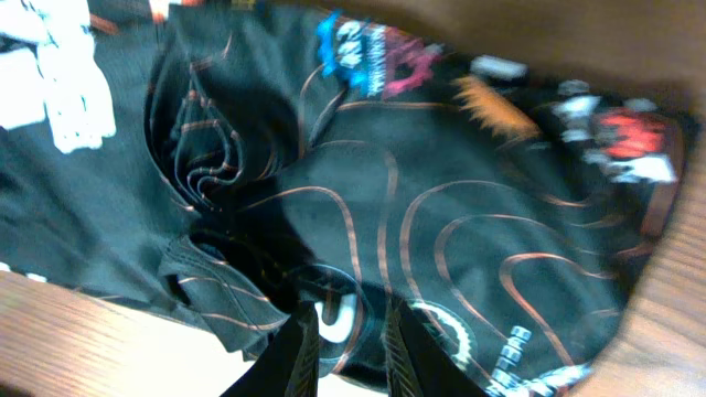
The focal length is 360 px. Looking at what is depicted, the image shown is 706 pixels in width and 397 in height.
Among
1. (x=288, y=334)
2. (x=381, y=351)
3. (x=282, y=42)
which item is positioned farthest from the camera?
(x=381, y=351)

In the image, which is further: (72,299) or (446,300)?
(72,299)

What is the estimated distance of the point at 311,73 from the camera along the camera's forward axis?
13.7cm

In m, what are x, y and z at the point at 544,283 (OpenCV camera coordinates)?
(0.080, 0.036, 0.147)

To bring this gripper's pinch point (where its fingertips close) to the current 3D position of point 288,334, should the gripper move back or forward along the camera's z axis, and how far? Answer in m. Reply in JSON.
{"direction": "back", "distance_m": 0.019}

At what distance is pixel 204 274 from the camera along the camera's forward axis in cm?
14.4

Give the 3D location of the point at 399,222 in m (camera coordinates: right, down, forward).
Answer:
(0.021, 0.010, 0.149)

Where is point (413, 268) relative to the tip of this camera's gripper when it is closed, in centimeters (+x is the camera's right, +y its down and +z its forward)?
(2.7, -0.4, 5.7)

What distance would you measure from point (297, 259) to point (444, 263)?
6.4 cm

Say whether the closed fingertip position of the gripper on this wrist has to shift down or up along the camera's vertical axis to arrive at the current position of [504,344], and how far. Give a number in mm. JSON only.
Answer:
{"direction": "down", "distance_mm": 28}

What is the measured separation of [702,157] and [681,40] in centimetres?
4.7

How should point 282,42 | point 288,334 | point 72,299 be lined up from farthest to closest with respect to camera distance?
point 72,299
point 282,42
point 288,334

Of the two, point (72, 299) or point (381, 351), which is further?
point (72, 299)

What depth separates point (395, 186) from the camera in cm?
14.5

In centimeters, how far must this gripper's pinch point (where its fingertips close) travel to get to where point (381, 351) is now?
7.7

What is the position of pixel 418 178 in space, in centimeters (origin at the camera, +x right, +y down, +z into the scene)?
(2.7, -0.7, 14.3)

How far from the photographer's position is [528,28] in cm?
13.7

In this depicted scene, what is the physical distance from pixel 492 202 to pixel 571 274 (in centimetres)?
4.6

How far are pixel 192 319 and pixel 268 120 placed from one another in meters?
0.124

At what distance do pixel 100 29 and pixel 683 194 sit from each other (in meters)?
0.258

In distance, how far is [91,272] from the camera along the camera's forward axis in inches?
6.62

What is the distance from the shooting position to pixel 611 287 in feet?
0.486

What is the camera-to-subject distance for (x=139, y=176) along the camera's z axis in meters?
0.156

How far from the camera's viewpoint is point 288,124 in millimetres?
143

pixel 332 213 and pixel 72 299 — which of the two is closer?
pixel 332 213

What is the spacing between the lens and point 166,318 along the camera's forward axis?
0.203 metres

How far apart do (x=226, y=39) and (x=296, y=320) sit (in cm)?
10.8
